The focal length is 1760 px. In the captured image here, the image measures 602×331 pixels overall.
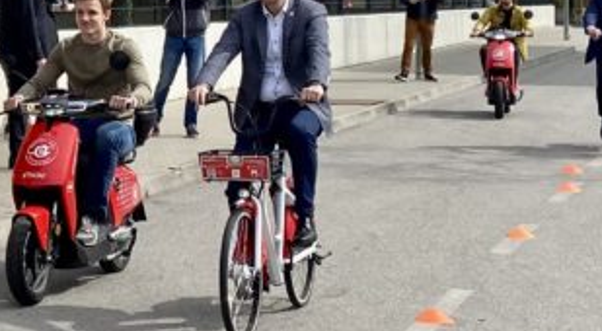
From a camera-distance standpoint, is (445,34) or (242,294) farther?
(445,34)

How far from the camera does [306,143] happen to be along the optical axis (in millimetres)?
8389

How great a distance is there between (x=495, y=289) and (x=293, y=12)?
1897 millimetres

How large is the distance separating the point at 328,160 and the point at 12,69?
3842 mm

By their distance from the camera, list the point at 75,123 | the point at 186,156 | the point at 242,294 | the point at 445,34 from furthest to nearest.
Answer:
the point at 445,34, the point at 186,156, the point at 75,123, the point at 242,294

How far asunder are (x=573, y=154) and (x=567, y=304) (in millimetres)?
7973

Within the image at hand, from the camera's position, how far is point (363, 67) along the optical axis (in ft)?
108

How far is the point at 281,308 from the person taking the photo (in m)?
8.65

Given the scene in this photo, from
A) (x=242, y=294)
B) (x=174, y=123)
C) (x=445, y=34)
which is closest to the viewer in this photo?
(x=242, y=294)

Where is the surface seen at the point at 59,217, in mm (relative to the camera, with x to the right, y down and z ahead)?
(-1235, 267, 8949)

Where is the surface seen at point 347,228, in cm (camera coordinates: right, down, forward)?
(30, 41, 1166)

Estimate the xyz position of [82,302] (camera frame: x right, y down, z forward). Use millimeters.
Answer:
(-1104, 698, 8882)

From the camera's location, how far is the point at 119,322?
832 cm

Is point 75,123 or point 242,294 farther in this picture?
point 75,123

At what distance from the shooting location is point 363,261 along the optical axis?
10.2 m

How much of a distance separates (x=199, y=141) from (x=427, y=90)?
340 inches

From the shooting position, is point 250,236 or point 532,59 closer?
point 250,236

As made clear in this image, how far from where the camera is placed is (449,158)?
16.4 metres

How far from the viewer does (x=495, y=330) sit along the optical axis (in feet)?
26.7

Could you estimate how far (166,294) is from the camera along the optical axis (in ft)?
29.8

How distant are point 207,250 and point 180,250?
0.55 feet

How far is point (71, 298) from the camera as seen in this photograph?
9.02 meters

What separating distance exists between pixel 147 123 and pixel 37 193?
2.86 ft
